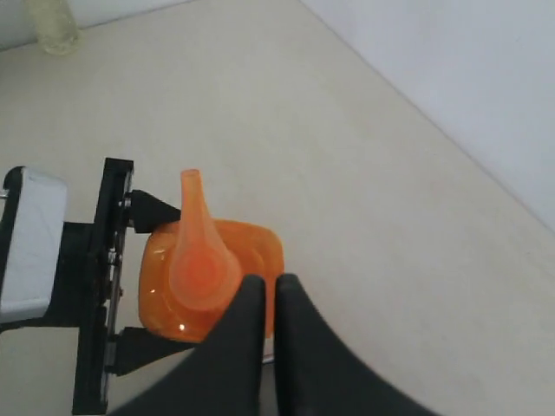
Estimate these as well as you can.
the surface at [453, 328] depth value (millimetres) = 450
measured distance the surface at [421, 341] to the surface at [533, 292] (millimetres) = 151
proximity winner the surface at [421, 341] vs the surface at [307, 74] = surface at [421, 341]
camera-to-surface at [280, 227] distance (millimetres) = 510
depth of the surface at [533, 292] (millimetres) = 482
the surface at [94, 367] vs the surface at [254, 62] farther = surface at [254, 62]
